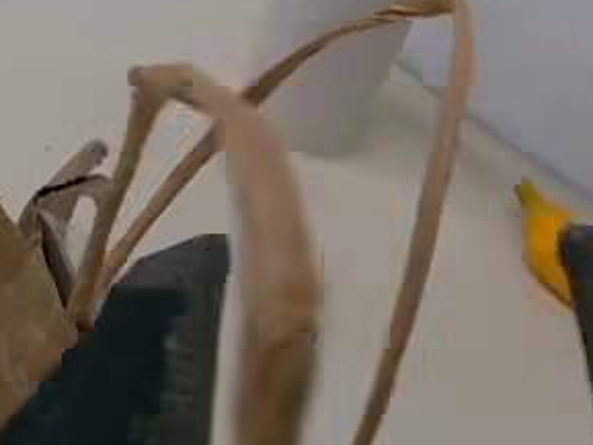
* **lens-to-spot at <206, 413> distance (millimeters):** 76
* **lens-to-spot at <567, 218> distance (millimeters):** 457
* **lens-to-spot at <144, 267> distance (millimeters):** 88
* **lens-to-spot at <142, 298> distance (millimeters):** 80
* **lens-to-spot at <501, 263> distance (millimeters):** 454
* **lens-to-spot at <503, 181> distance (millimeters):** 530
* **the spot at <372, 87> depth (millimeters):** 454
